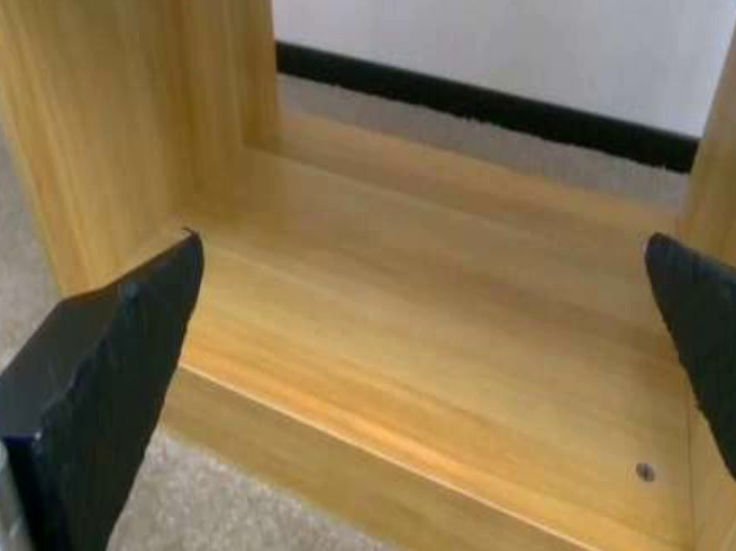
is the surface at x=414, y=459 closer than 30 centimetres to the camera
nope
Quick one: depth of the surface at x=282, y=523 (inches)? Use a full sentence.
From where the picture was taken, the surface at x=282, y=523 is about 20.4 inches away.
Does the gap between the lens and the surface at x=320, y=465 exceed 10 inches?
yep
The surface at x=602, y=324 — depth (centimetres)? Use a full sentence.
The surface at x=602, y=324 is at a depth of 52.7 centimetres.
